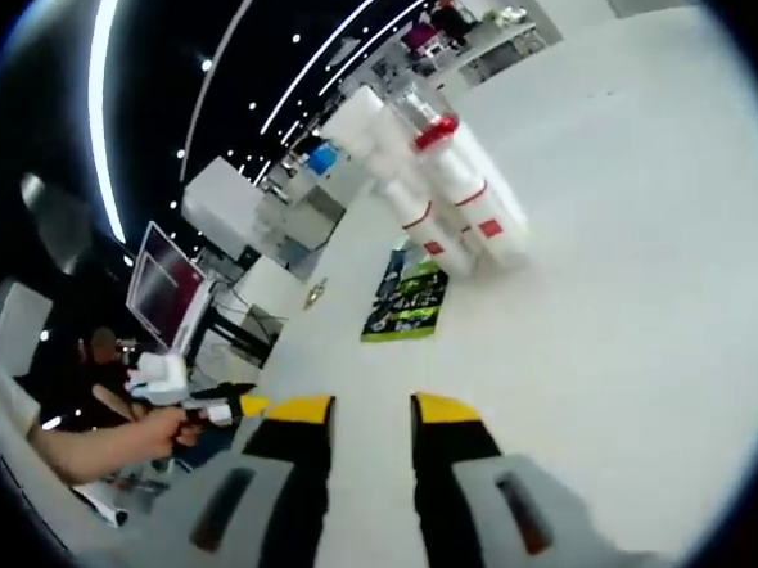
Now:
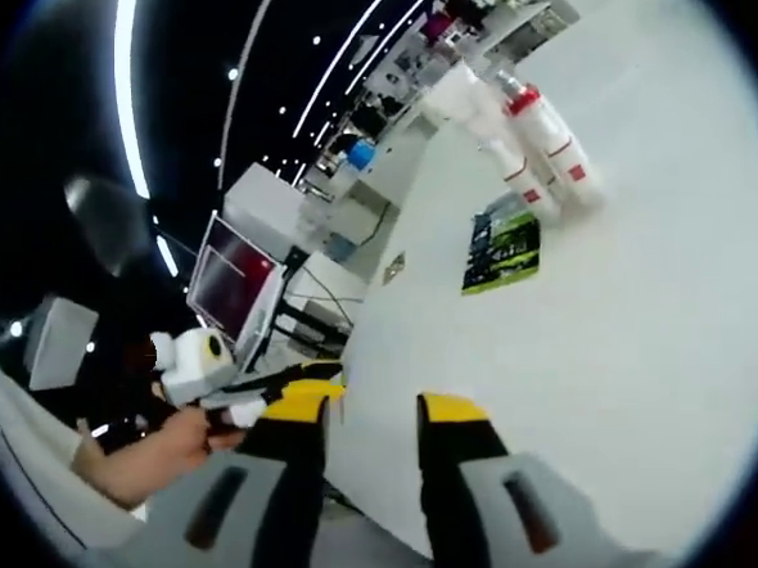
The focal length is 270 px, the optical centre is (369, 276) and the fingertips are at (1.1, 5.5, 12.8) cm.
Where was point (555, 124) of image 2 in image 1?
[468, 167]
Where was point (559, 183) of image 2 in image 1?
[474, 233]
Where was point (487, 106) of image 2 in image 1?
[390, 140]
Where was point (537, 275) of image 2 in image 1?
[433, 336]
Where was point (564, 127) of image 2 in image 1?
[484, 171]
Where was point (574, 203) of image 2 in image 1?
[489, 259]
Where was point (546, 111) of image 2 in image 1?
[458, 151]
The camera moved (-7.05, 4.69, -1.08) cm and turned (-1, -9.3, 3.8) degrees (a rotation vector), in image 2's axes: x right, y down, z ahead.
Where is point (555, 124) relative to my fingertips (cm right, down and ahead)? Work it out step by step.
In image 1: (468, 167)
Lens distortion: too large to triangulate
Depth by eye ≈ 16.1 cm
Right of the camera ≈ 15.8 cm
Down from the camera ≈ -13.0 cm
Offset = (right, down, depth) - fingertips = (15.8, -13.0, 16.1) - (1.1, 5.5, 12.8) = (14.7, -18.5, 3.3) cm
Between the fingers? no
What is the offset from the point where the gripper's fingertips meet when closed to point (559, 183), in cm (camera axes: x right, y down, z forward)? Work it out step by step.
In image 1: (474, 233)
Lens distortion: too large to triangulate
Depth by eye ≈ 20.9 cm
Right of the camera ≈ 19.0 cm
Down from the camera ≈ -9.3 cm
Offset = (right, down, depth) - fingertips = (19.0, -9.3, 20.9) - (1.1, 5.5, 12.8) = (17.9, -14.8, 8.1) cm
Between the fingers? no
